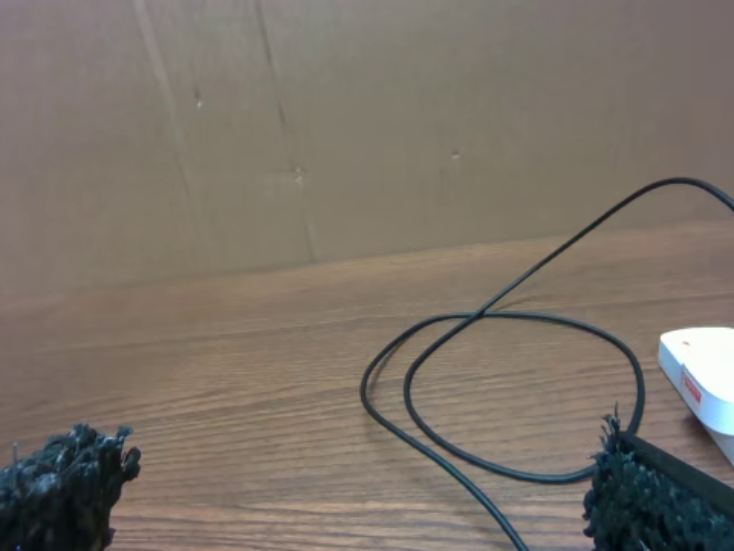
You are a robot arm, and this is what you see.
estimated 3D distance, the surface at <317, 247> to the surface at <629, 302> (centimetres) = 36
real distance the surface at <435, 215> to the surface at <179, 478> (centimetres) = 40
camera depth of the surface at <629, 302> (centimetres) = 45
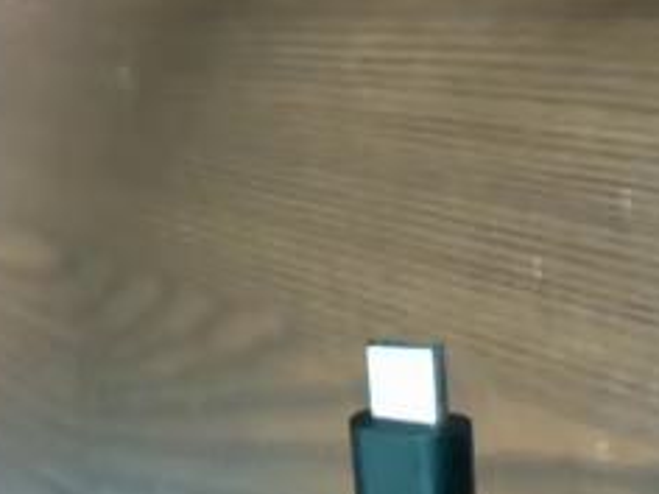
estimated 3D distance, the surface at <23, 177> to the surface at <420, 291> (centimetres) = 22
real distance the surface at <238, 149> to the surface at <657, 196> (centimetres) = 14
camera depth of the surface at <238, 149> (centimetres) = 27
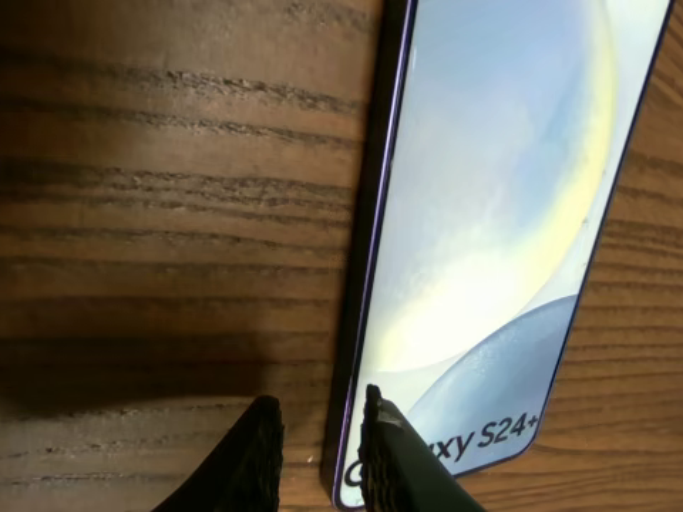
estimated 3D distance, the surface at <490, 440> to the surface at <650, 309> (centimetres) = 9
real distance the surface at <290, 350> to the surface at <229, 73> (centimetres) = 6
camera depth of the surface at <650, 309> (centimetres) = 18
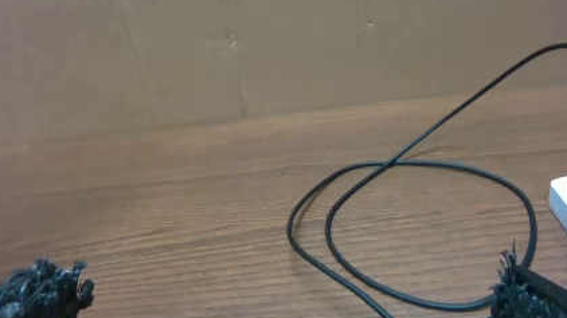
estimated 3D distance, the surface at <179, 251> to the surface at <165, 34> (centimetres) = 33
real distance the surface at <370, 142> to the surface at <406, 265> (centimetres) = 20
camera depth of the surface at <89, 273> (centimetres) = 41
